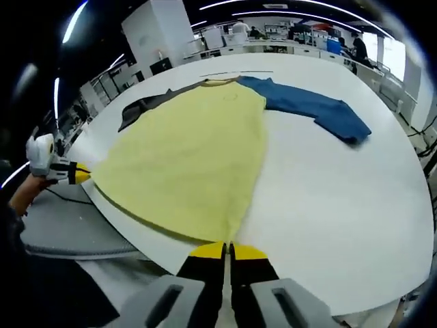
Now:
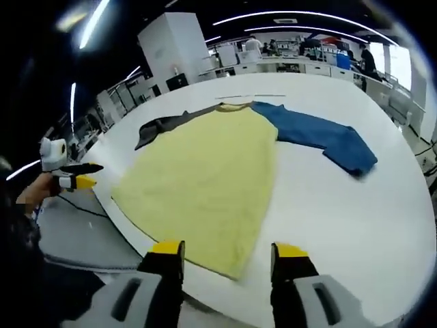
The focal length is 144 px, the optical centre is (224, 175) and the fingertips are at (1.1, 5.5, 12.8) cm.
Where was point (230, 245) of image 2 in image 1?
[219, 214]
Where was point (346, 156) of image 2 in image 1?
[339, 125]
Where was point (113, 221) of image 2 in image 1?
[98, 207]
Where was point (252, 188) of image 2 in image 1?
[241, 155]
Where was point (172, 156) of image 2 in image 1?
[155, 131]
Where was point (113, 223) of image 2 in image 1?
[98, 208]
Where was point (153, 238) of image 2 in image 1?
[136, 216]
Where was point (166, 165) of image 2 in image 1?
[149, 140]
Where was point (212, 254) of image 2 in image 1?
[198, 225]
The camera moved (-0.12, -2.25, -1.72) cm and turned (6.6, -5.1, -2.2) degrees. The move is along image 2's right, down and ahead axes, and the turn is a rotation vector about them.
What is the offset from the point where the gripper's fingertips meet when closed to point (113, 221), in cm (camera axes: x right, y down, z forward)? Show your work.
In image 1: (98, 207)
Lens distortion: too large to triangulate
Depth by eye ~ 22.4 cm
Right of the camera ~ -23.2 cm
Down from the camera ~ 9.6 cm
Offset = (right, down, depth) - fingertips = (-23.2, 9.6, 22.4) - (1.1, 5.5, 12.8) = (-24.3, 4.1, 9.6) cm
Is that point where the fingertips would close? no
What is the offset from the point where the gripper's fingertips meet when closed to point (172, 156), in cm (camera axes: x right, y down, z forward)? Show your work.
In image 1: (155, 131)
Lens distortion: too large to triangulate
Depth by eye ~ 30.9 cm
Right of the camera ~ -11.8 cm
Down from the camera ~ -4.2 cm
Offset = (right, down, depth) - fingertips = (-11.8, -4.2, 30.9) - (1.1, 5.5, 12.8) = (-12.9, -9.7, 18.1) cm
Is that point where the fingertips would close? no
